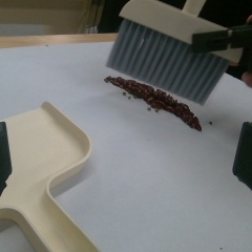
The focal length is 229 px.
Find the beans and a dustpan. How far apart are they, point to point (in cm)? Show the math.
Beans: at (153, 99), depth ≈ 36.5 cm
Dustpan: at (31, 152), depth ≈ 21.9 cm
Gap across the image ≈ 16.8 cm
Depth gap = 36.5 − 21.9 = 14.6 cm
Total distance = √(gap across the image² + depth gap²) = √(16.8² + 14.6²) = 22.3 cm
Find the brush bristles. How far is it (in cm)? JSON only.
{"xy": [166, 63], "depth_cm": 30.1}
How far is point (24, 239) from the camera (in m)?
0.157
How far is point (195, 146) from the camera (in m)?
0.297
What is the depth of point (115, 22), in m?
1.493
